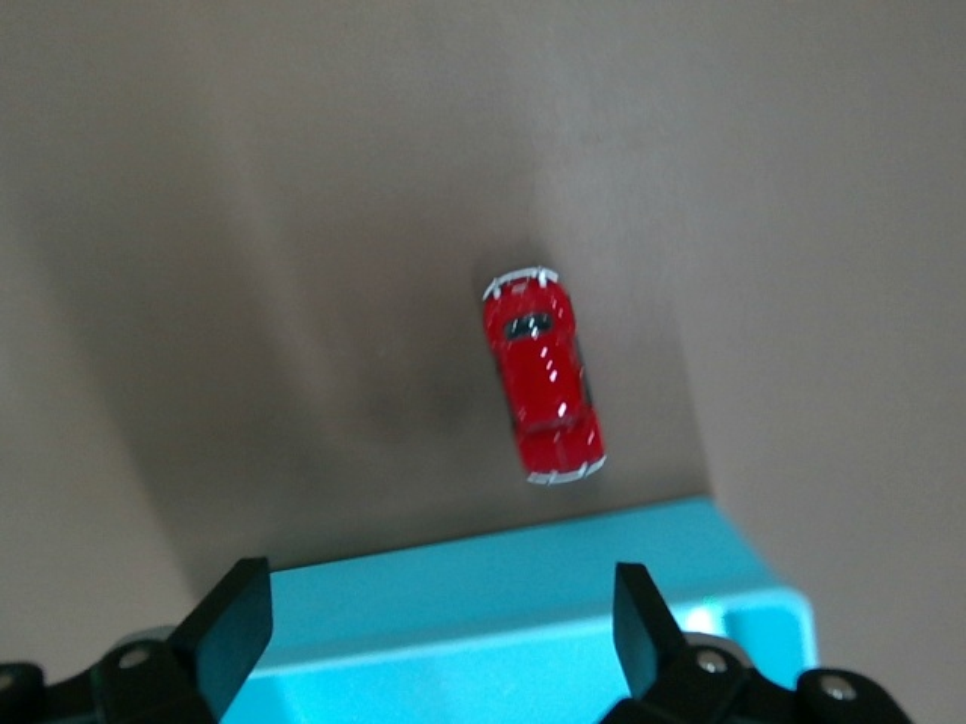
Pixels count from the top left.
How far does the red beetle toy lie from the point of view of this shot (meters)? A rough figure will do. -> 0.28 m
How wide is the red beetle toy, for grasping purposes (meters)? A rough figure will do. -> 0.04 m
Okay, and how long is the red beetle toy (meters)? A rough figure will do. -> 0.11 m
